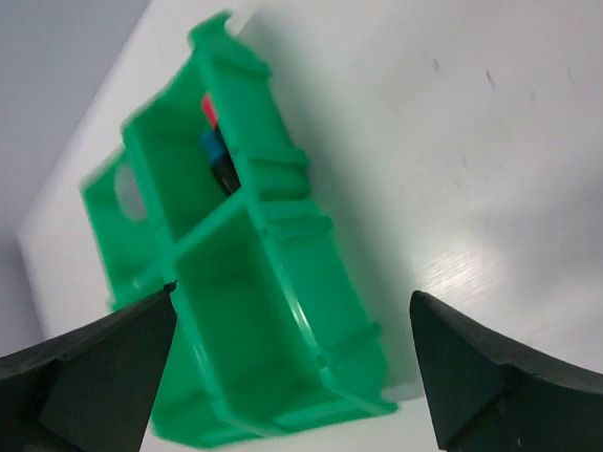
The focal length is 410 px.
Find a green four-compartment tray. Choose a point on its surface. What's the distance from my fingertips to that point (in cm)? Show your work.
Where the fingertips would meet: pixel (290, 301), depth ~ 14.9 cm
Green four-compartment tray: pixel (275, 356), depth ~ 36.4 cm
Ahead = object depth - fingertip depth = 36.4 - 14.9 = 21.5 cm
Right of the fingertips ~ -2.2 cm
Down from the fingertips ~ 7.6 cm
Distance = sqrt(ahead**2 + right**2 + down**2) = sqrt(21.5**2 + (-2.2)**2 + 7.6**2) = 22.9 cm
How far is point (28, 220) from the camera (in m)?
0.766
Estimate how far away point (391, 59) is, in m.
0.290
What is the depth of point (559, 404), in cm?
6.2
